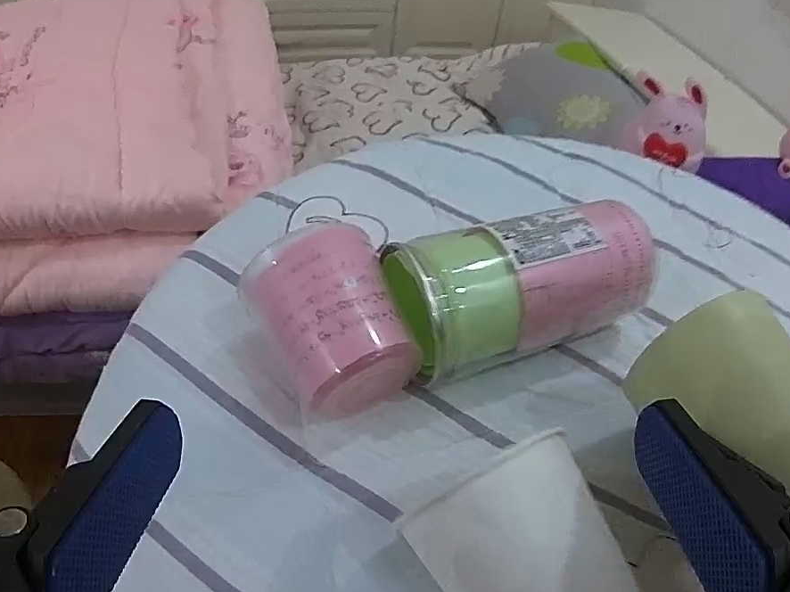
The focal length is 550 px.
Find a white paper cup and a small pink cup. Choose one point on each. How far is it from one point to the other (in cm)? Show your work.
White paper cup: pixel (522, 550), depth ≈ 14.9 cm
Small pink cup: pixel (344, 345), depth ≈ 21.3 cm
Gap across the image ≈ 8.2 cm
Depth gap = 21.3 - 14.9 = 6.4 cm
Distance = √(gap across the image² + depth gap²) = √(8.2² + 6.4²) = 10.4 cm
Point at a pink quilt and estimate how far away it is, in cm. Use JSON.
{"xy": [47, 148], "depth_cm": 63.0}
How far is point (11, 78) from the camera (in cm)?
75.3
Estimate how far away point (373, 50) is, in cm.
188.3
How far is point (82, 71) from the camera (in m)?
0.791
